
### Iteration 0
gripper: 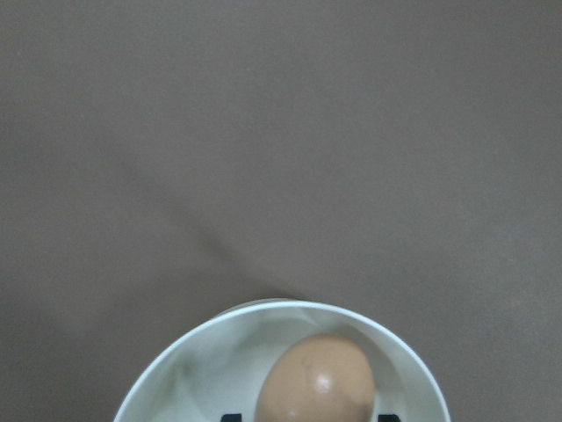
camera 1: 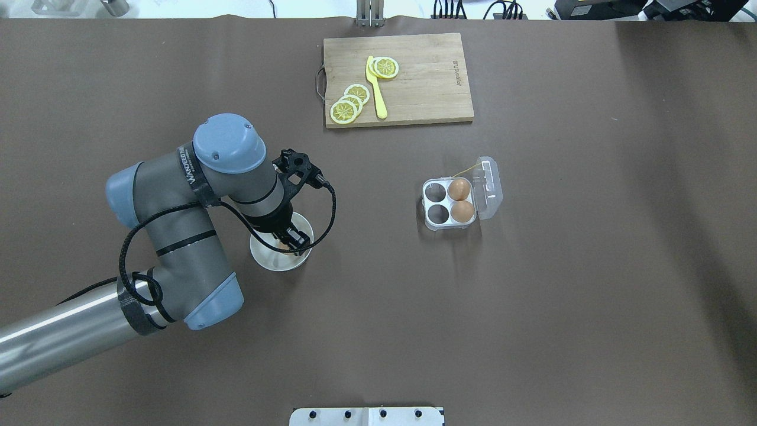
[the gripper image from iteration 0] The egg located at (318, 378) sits 14.5 cm from the camera.
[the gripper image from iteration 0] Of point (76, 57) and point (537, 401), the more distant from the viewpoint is point (537, 401).

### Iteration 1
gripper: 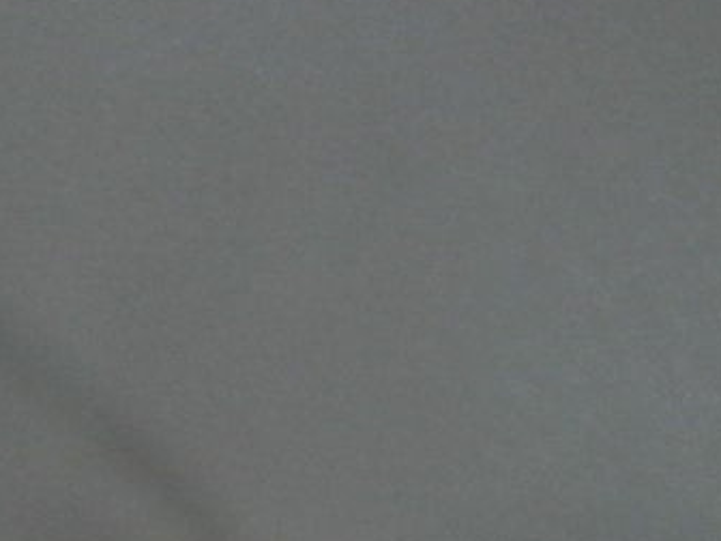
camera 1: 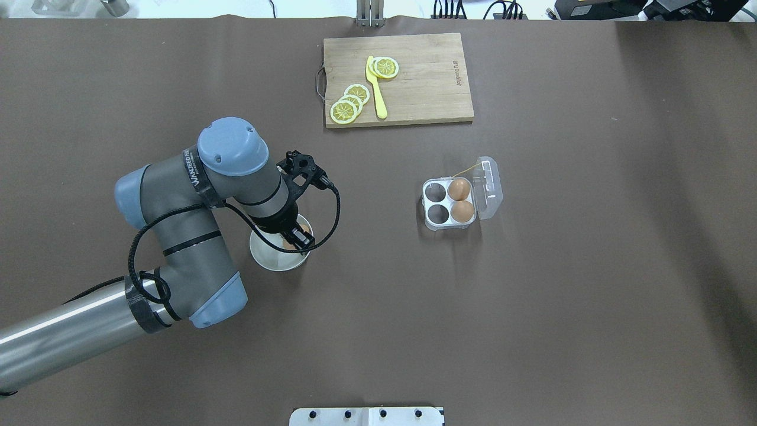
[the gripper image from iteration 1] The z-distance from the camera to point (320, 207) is 15.9 cm.
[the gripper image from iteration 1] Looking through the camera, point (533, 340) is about 16.6 cm away.
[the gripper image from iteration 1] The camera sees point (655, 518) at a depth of 16.9 cm.
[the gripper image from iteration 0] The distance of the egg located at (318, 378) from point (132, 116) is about 12.5 cm.
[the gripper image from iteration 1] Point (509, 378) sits 16.5 cm from the camera.
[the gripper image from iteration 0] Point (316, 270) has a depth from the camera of 18.0 cm.
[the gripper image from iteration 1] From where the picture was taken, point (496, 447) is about 16.4 cm away.
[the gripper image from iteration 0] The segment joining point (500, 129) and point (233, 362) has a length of 15.8 cm.
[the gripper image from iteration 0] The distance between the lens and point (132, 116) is 16.6 cm.
